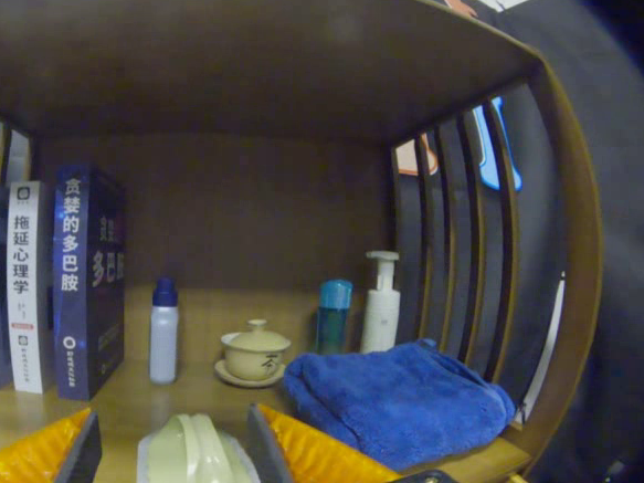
The z-distance from the camera to the lidded tea cup at (254, 353) is 36 centimetres.
The real-world distance between the white bottle at (164, 334) and the lidded tea cup at (254, 353) is approximately 10 centimetres.
Seen from the camera, the folded blue towel at (401, 400) lies at a depth of 26 centimetres.
For the white bottle at (164, 334) versus the teal bottle at (333, 315), closer to the camera is the white bottle.
Depth-wise, of the point at (398, 50) and the pump bottle at (380, 304), the nearer is the point at (398, 50).
The depth of the point at (90, 189) is 29 centimetres.
The point at (379, 192) is more remote from the camera than the point at (27, 327) by 31 centimetres.
From the lens, the point at (3, 93) is about 25 centimetres away.
